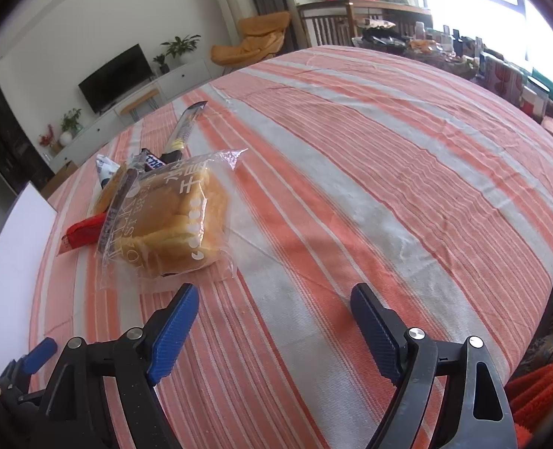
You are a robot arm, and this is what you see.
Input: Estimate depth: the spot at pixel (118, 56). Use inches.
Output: 62.5 inches
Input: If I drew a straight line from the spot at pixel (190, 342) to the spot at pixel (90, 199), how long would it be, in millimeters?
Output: 323 millimeters
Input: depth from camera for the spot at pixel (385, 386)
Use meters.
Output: 0.083 meters
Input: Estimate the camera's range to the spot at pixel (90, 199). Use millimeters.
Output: 285 millimeters
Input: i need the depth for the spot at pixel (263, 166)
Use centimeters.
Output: 20.7 centimeters
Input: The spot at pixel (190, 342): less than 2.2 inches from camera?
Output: No
